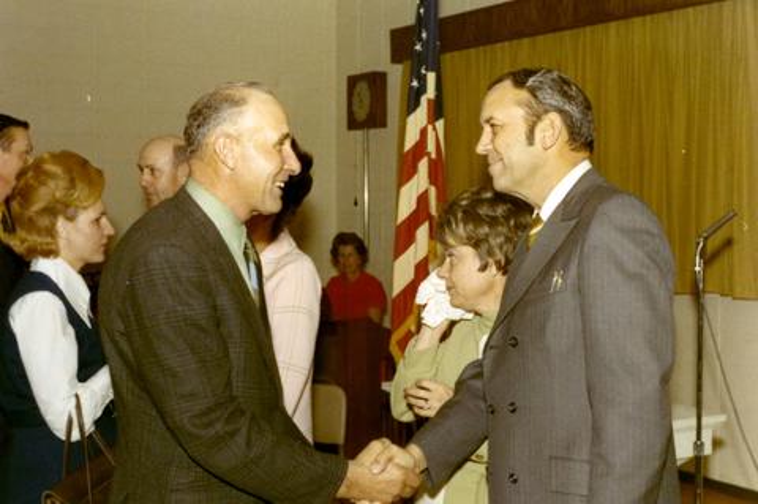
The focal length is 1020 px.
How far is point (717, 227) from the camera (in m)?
4.145
